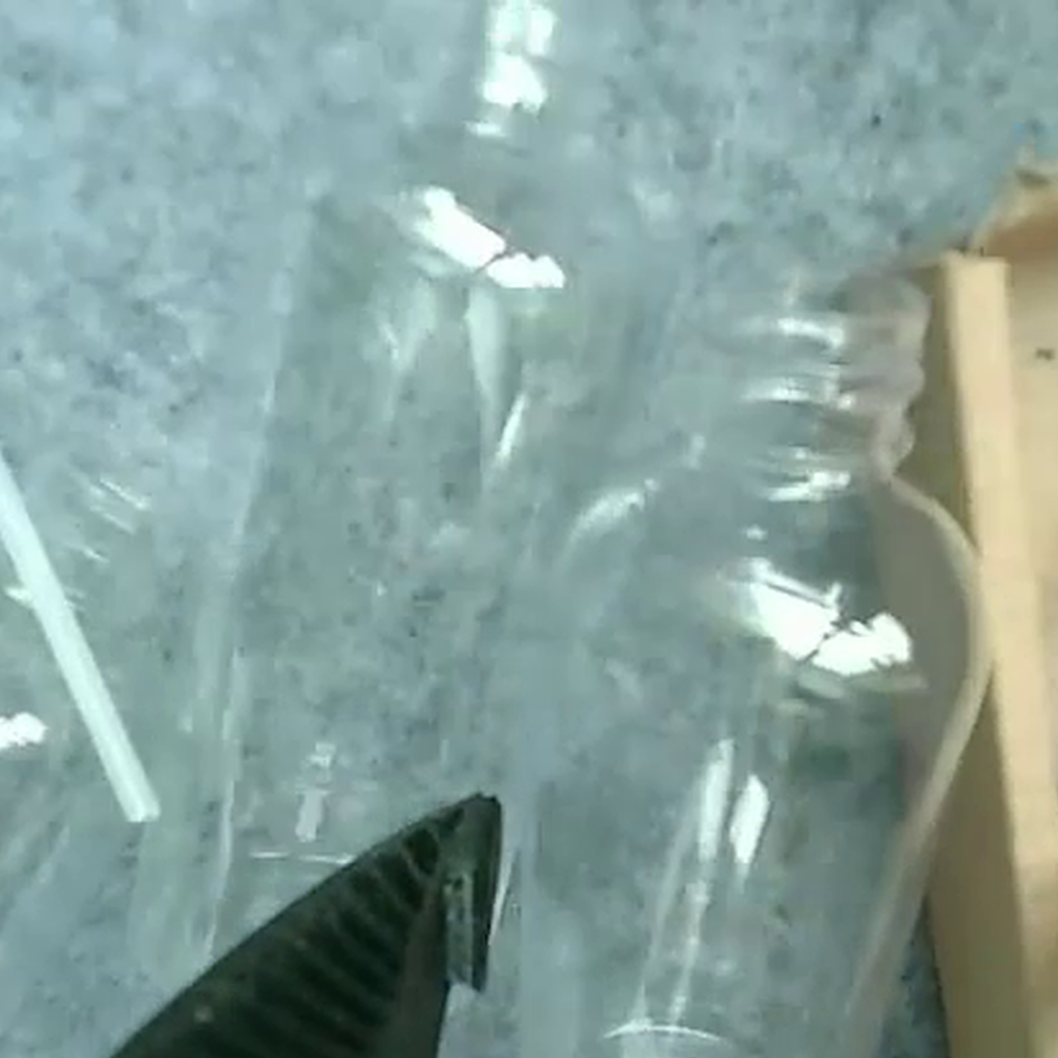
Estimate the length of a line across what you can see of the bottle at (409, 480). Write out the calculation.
Real size ≈ 3.6 cm
Endpoints: (264, 436), (544, 522)
Apparent size = √((544 - 264)² + (522 - 436)²) = 293 px
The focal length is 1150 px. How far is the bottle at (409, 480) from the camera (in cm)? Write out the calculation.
Distance from the camera = focal length × real size / apparent size = 1150 × 3.6 / 293 = 14.1 cm
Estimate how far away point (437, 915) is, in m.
0.11
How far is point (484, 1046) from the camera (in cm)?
16.1
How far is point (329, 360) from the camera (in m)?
0.14
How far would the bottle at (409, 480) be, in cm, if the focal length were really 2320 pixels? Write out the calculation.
Distance from the camera = focal length × real size / apparent size = 2320 × 3.6 / 293 = 28.5 cm
